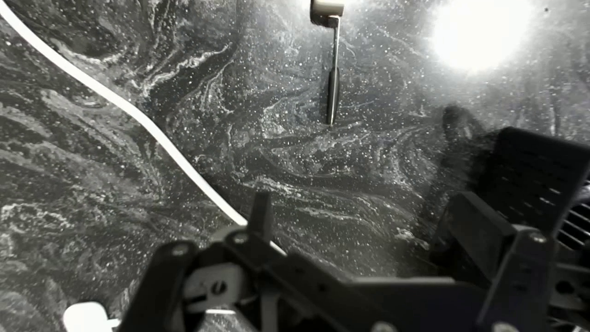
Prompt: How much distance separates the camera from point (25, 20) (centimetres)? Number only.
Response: 30.7

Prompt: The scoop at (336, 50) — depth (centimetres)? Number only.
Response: 31.1

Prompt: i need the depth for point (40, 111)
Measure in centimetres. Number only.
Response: 32.9

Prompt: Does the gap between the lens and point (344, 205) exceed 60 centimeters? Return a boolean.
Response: False

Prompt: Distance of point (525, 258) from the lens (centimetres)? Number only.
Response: 9.7

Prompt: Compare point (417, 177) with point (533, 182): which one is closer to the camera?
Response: point (533, 182)

